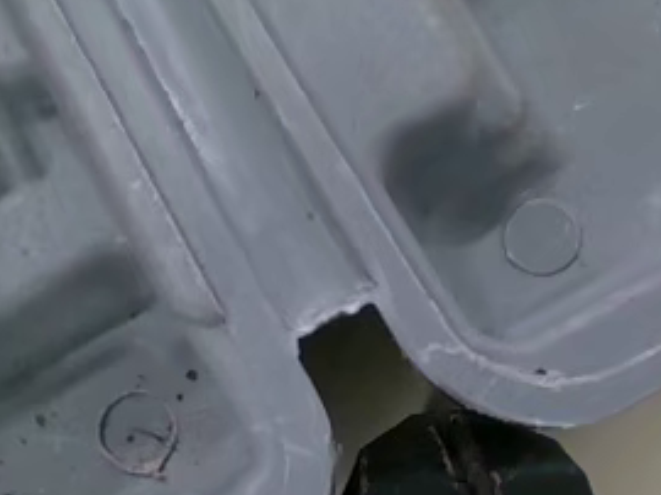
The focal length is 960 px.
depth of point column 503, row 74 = 10cm
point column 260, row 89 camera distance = 9cm
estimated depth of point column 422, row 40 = 10cm
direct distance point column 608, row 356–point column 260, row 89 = 4cm
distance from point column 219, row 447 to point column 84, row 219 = 3cm
